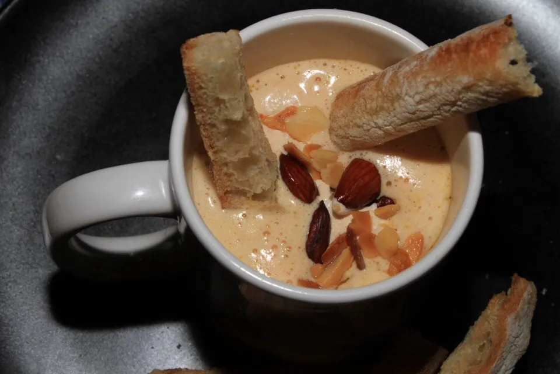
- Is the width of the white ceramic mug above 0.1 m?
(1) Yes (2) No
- 2
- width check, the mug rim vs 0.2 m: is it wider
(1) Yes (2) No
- 2
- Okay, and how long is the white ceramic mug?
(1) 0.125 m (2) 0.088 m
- 1
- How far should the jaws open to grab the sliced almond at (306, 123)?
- 0.010 m
